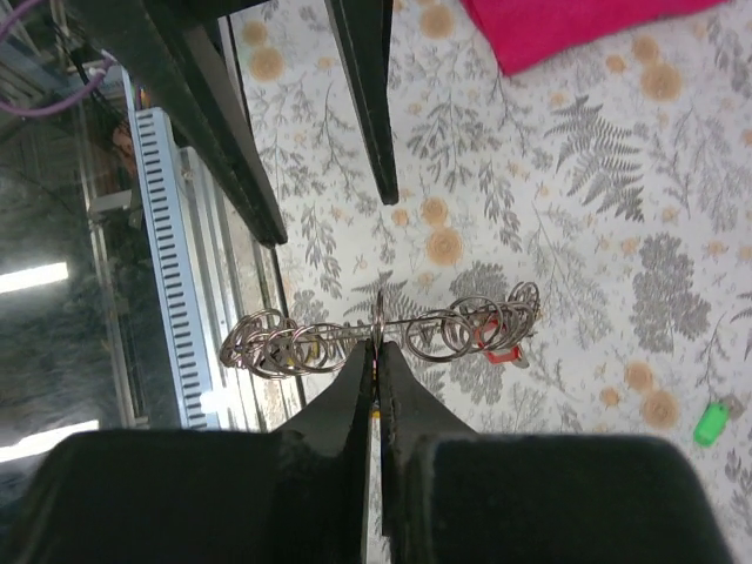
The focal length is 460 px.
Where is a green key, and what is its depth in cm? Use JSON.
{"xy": [709, 429], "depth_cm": 48.1}
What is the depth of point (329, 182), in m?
0.510
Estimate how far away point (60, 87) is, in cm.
52.1
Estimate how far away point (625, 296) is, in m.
0.498
